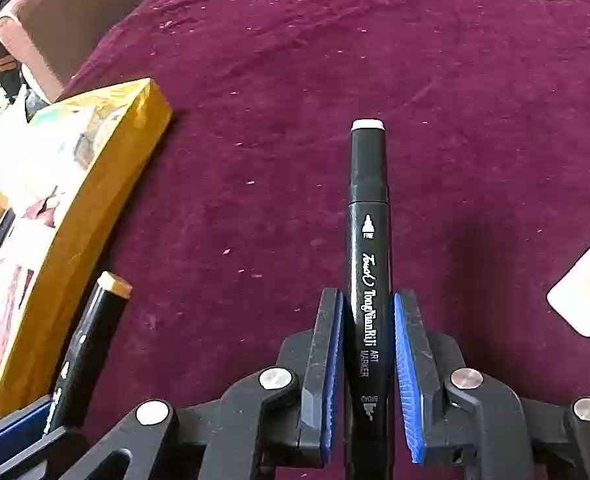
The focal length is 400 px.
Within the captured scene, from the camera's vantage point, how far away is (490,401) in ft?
0.224

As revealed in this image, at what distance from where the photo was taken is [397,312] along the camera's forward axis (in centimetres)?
11.1

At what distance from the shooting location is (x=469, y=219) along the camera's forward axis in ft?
0.602

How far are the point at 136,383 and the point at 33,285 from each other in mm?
98

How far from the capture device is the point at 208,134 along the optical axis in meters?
0.300

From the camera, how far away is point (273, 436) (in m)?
0.072

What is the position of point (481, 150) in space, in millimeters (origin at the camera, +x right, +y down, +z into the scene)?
(101, -48, 199)

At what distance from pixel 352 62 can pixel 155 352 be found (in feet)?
0.793

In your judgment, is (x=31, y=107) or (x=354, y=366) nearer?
(x=354, y=366)

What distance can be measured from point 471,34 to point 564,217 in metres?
0.168

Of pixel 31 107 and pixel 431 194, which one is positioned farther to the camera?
pixel 31 107

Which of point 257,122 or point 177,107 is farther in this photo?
point 177,107

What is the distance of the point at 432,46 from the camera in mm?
257

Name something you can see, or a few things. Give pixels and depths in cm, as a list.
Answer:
- yellow box [74,202]: 25.6 cm

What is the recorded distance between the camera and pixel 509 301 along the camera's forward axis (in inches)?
6.17

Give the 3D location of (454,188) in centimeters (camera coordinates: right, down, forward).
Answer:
(8.2, -2.6, 19.5)

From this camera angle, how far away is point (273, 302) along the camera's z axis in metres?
0.205

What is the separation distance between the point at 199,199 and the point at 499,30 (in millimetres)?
252
